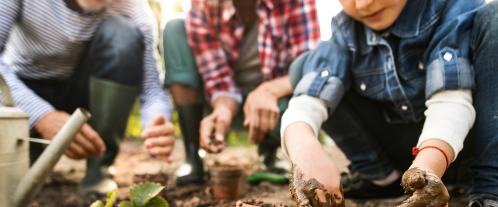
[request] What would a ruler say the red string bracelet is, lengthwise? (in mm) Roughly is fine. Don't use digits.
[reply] Sixty-seven millimetres
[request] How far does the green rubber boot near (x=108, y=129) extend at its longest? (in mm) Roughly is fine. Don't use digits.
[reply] Three hundred thirteen millimetres
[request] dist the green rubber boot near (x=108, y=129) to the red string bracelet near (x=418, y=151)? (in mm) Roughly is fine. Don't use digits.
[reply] Seven hundred eighty millimetres
